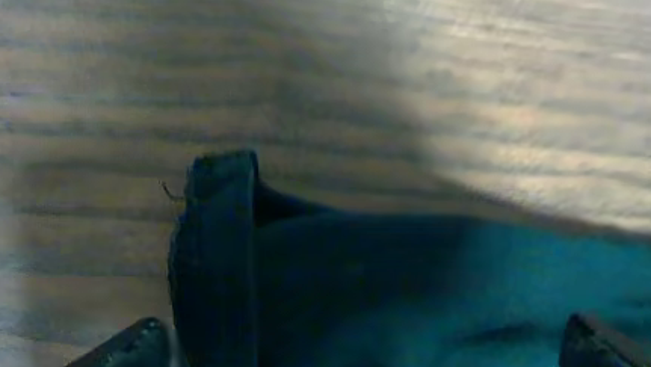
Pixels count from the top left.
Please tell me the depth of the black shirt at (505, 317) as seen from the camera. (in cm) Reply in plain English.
The black shirt at (505, 317) sits 14.3 centimeters from the camera.
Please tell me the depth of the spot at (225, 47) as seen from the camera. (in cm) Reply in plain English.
The spot at (225, 47) sits 13.6 centimeters from the camera.
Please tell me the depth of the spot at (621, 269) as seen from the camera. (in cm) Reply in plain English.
The spot at (621, 269) sits 15.2 centimeters from the camera.
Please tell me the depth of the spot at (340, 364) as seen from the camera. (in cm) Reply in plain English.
The spot at (340, 364) sits 13.1 centimeters from the camera.
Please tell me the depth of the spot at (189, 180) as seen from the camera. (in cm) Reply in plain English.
The spot at (189, 180) sits 13.0 centimeters from the camera.
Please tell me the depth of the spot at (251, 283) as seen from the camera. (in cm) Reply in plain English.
The spot at (251, 283) sits 12.6 centimeters from the camera.
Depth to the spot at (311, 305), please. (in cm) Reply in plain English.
The spot at (311, 305) has a depth from the camera of 13.1 centimeters.
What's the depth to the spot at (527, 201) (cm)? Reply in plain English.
From the lens, the spot at (527, 201) is about 15.2 centimeters away.
